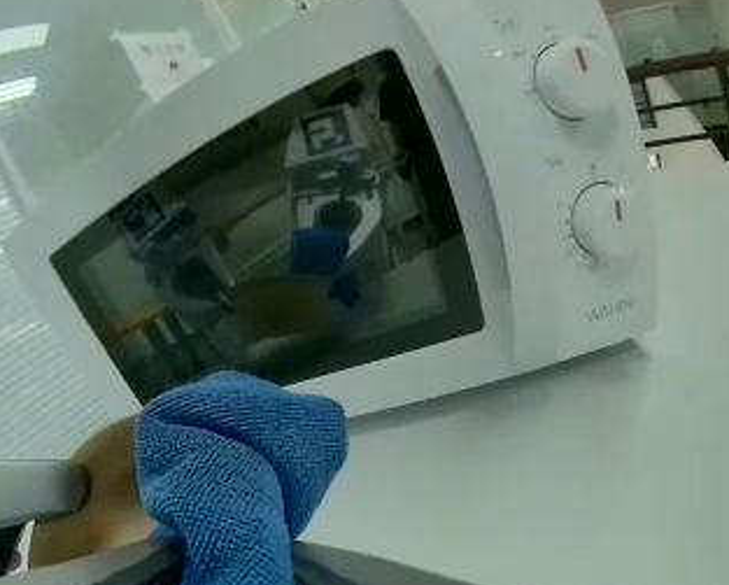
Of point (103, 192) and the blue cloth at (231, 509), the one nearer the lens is the blue cloth at (231, 509).
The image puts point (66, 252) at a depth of 19.1 centimetres.
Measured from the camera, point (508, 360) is 22.8 centimetres away.
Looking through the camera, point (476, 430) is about 21.7 centimetres away.
